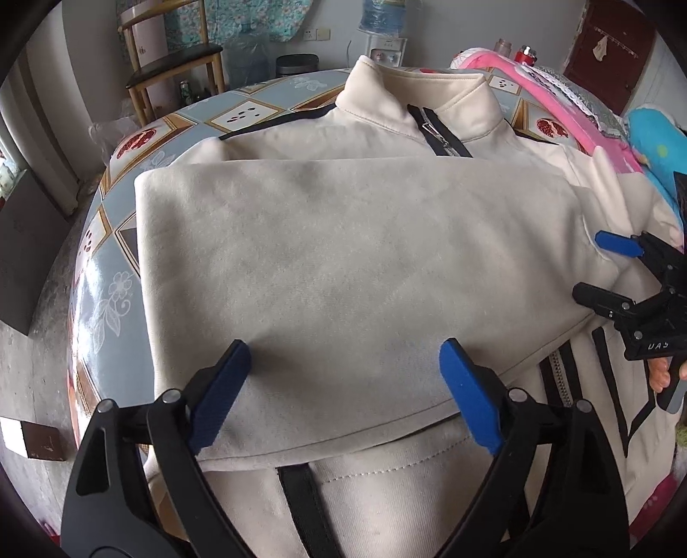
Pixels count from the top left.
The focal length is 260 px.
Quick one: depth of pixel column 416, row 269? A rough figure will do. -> Pixel column 416, row 269 sits about 6 inches away.
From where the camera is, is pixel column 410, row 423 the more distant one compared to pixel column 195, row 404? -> yes
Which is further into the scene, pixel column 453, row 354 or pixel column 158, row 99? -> Pixel column 158, row 99, by depth.
